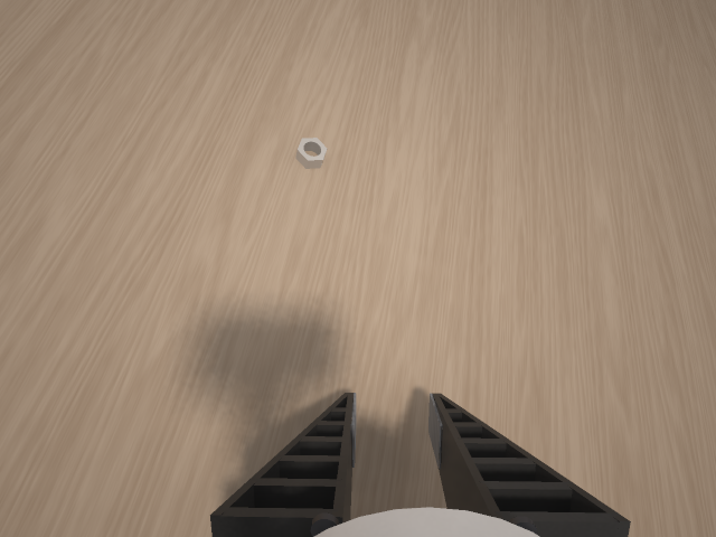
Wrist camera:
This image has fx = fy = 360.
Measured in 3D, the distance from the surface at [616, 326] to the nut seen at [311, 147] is 18.7 cm.
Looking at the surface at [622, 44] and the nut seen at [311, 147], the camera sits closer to the nut seen at [311, 147].
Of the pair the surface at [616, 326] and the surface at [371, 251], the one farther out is the surface at [616, 326].
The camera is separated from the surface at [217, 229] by 15.3 cm.
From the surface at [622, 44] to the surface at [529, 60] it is 12.1 cm.
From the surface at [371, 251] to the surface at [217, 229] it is 6.9 cm.
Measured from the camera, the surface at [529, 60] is 26.2 cm away.
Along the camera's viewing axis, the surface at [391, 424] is 14.4 cm out.
